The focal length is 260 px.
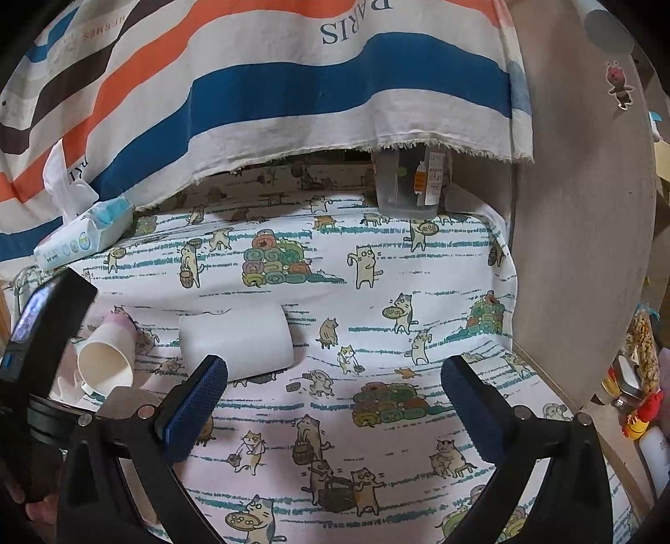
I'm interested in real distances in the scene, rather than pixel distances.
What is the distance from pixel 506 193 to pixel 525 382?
0.795 ft

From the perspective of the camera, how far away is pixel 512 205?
0.273 metres

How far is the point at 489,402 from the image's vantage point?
0.068 m

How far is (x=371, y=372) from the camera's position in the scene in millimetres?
295

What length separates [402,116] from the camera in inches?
7.12

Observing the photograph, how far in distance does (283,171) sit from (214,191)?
12.2cm

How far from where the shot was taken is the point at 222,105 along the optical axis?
0.185m

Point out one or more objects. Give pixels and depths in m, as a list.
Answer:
- striped orange-and-blue fabric (251, 83): 0.184 m
- cat-print tablecloth (376, 285): 0.296 m

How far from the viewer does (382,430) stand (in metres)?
0.198

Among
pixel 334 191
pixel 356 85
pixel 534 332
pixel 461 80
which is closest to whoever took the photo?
pixel 461 80

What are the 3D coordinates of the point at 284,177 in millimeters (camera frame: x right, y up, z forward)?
(-82, 171, 389)

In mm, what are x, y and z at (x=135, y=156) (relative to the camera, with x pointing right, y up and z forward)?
(-284, 180, 252)

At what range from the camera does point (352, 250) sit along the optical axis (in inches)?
10.78

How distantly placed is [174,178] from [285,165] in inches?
7.02

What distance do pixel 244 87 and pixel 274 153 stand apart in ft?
0.261

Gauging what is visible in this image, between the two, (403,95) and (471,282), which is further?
(471,282)

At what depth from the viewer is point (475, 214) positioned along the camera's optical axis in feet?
0.954

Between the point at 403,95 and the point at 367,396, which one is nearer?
the point at 403,95
